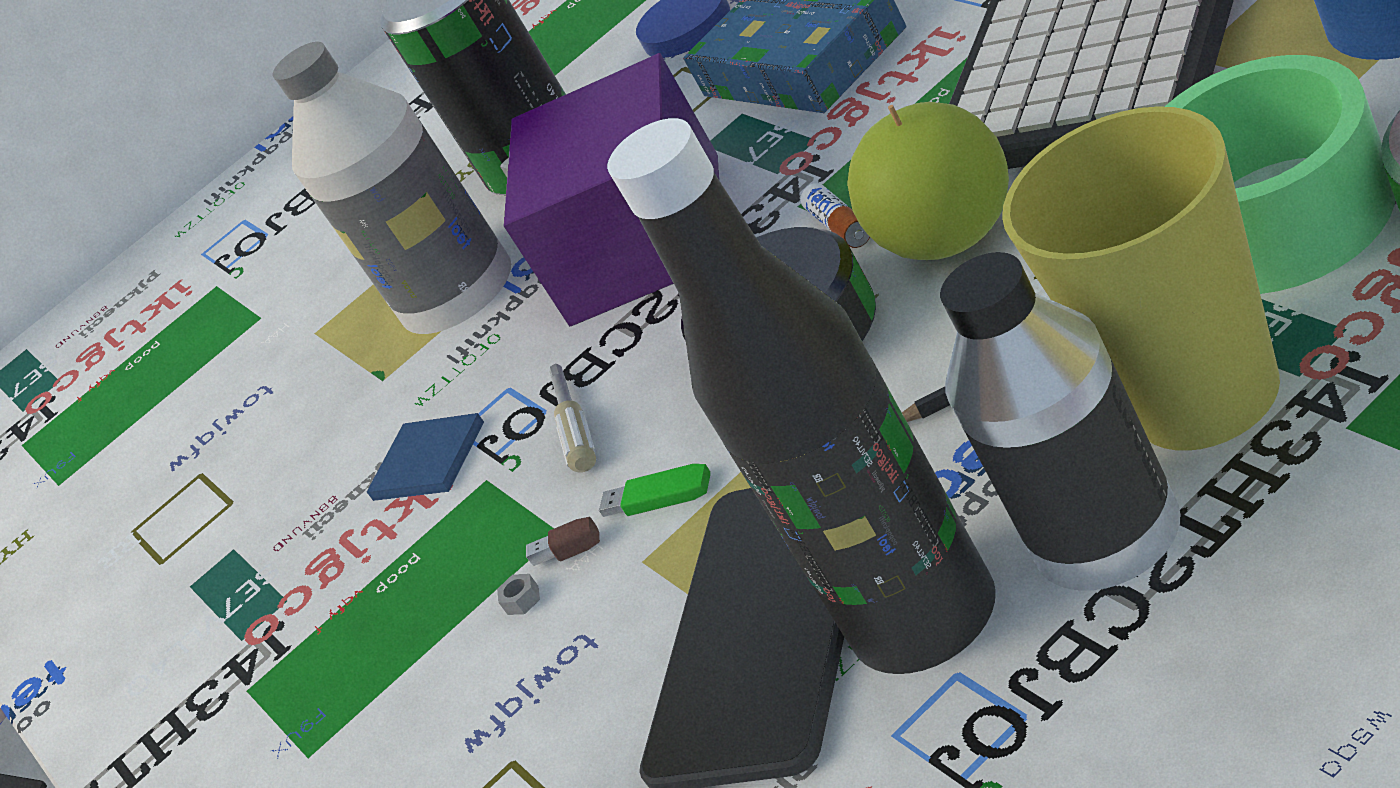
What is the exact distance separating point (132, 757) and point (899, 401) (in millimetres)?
386

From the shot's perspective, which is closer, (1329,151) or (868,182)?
(1329,151)

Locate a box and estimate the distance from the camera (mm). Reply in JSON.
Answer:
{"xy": [581, 194], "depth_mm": 1044}

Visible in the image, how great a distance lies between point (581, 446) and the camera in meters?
0.99

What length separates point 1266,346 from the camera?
81.5cm

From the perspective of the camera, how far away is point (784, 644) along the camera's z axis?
2.757ft

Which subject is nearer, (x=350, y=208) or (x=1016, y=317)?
(x=1016, y=317)

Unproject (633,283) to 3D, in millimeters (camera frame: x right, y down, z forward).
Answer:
(-33, -55, 1077)

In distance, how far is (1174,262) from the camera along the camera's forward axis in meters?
0.76

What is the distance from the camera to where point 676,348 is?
3.401 feet

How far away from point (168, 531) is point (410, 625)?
0.21m

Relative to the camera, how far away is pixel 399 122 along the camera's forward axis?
1.09 meters

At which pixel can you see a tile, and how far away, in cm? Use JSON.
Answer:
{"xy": [425, 457], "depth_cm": 105.4}

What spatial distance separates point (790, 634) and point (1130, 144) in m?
0.23

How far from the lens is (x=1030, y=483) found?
76.8cm

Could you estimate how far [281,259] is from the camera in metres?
1.29

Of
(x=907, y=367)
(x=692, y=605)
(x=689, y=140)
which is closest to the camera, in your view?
(x=689, y=140)

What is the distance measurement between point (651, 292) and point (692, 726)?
30.7 cm

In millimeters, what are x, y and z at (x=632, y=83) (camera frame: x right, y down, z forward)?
(-34, -157, 1100)
